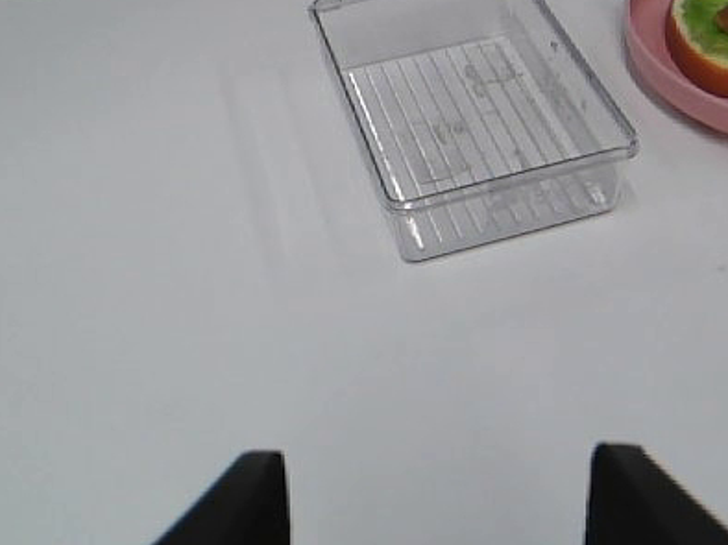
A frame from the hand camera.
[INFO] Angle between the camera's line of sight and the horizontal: 49°
